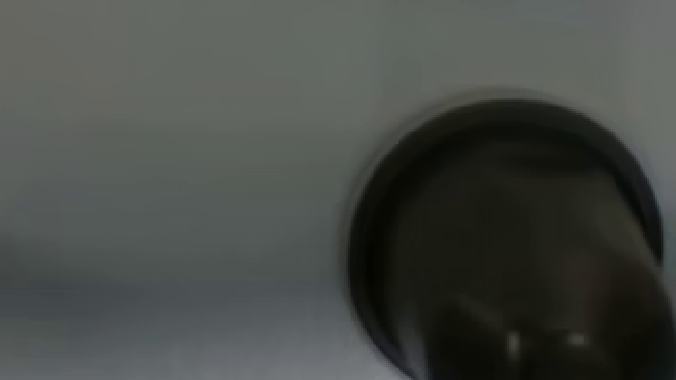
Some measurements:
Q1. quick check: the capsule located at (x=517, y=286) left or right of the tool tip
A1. right

